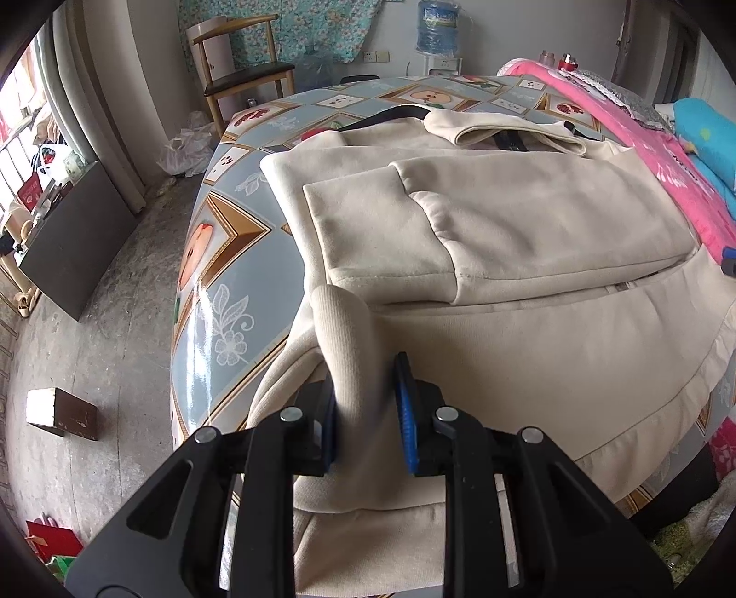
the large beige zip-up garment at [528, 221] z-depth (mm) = 184
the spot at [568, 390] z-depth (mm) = 112
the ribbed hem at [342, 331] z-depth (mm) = 102
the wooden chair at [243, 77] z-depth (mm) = 869
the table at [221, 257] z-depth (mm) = 192
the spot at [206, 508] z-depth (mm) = 44
